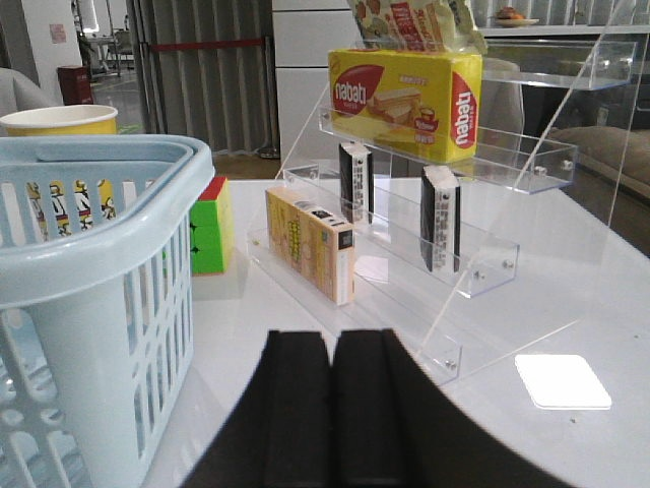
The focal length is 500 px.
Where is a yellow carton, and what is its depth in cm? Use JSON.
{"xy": [409, 102], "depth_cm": 47.2}
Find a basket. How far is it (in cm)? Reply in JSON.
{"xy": [95, 287], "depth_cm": 22.3}
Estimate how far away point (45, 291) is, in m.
0.20
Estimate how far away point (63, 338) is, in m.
0.23
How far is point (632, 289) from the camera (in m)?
0.53
